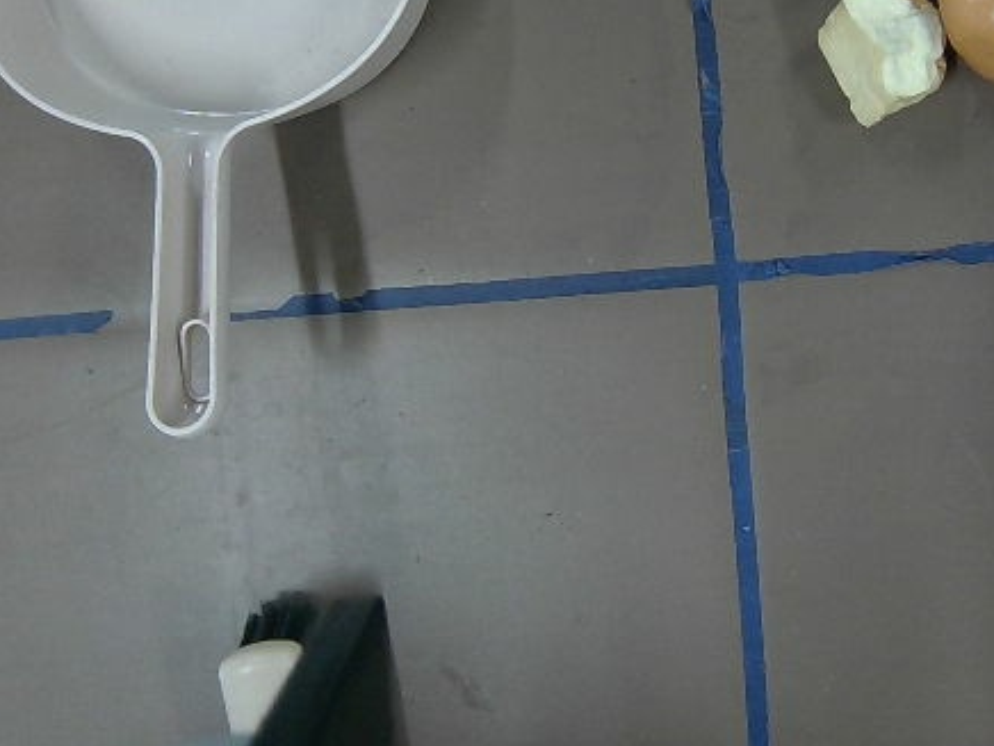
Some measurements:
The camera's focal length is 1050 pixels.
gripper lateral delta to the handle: 20 centimeters left
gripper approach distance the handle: 30 centimeters
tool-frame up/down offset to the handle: 2 centimeters up
